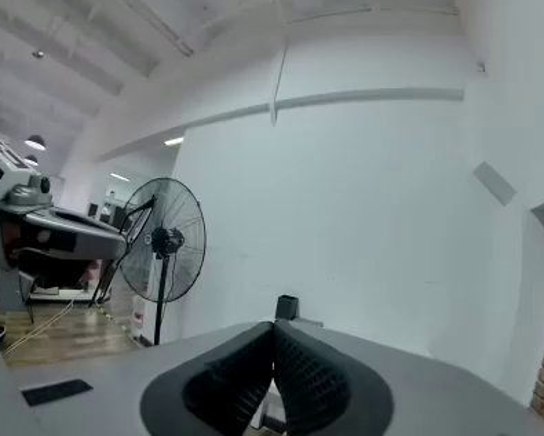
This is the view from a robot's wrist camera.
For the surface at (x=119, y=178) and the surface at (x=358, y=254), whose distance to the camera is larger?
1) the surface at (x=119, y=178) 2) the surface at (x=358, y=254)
1) the surface at (x=119, y=178)
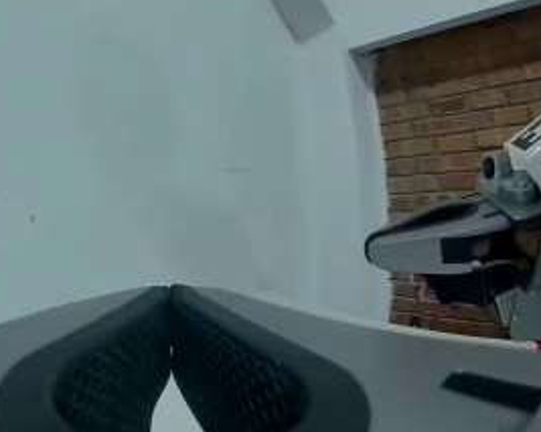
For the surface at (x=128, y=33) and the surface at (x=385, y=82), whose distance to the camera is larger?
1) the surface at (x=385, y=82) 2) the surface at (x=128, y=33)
1) the surface at (x=385, y=82)
